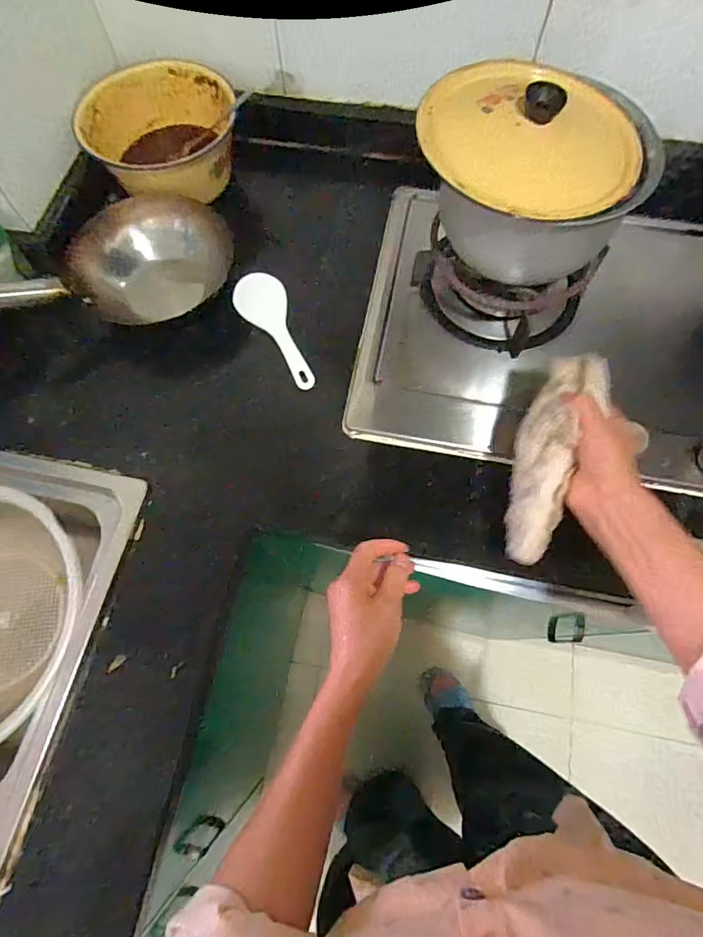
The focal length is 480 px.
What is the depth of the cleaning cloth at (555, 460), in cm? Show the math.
Edge pixels: (599, 355), (508, 558)
True size ≈ 20.3 cm
Size in pixels = sqrt((599 - 508)^2 + (558 - 355)^2) = 222 px
Depth = focal length * true size / size in pixels = 480 * 20.3 / 222 = 43.9 cm
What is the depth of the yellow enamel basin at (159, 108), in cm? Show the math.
Edge pixels: (72, 131), (232, 131)
True size ≈ 22.3 cm
Size in pixels = 232 - 72 = 160 px
Depth = focal length * true size / size in pixels = 480 * 22.3 / 160 = 66.9 cm
